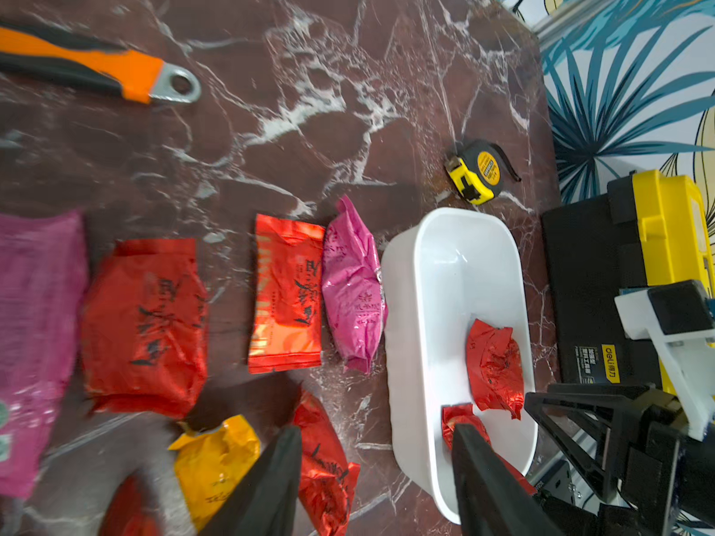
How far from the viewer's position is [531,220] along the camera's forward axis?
1.586ft

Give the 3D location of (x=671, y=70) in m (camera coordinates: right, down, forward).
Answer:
(0.526, -0.311, 0.469)

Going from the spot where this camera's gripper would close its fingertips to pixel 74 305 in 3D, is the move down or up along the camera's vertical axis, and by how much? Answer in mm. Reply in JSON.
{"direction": "up", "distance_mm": 33}

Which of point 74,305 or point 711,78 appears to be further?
point 711,78

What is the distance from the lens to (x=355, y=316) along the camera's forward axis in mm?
219

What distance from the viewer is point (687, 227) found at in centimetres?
35.2

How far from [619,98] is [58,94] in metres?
0.77

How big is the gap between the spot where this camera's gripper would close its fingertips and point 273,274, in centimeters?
15.4

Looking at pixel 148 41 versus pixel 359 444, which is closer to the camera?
pixel 148 41

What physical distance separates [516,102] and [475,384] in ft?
1.47

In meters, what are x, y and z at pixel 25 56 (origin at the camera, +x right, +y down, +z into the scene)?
(-0.172, -0.103, 0.166)

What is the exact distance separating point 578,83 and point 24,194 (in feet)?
2.67

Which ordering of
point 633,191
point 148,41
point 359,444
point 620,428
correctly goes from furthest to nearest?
1. point 633,191
2. point 359,444
3. point 148,41
4. point 620,428

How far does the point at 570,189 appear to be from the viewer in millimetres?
601

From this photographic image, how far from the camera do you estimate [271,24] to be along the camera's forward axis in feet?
0.85

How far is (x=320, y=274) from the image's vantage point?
0.25 meters

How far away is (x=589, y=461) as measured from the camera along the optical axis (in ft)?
0.70

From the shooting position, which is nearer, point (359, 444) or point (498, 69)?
point (359, 444)

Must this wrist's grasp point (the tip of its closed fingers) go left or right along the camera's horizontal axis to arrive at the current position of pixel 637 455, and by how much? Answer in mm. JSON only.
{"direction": "right", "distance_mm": 171}

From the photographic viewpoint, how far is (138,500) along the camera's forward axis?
16.1cm

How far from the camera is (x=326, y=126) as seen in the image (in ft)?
0.92

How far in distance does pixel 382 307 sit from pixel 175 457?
0.529ft

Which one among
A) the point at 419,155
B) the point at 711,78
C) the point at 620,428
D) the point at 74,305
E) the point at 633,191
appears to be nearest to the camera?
the point at 74,305

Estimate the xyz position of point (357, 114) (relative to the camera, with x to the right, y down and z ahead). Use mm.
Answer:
(1, -145, 302)

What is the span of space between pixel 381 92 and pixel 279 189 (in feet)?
0.55

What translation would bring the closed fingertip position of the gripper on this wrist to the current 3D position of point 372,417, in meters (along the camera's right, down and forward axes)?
(0.008, 0.077, 0.178)

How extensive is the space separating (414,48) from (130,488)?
0.46 meters
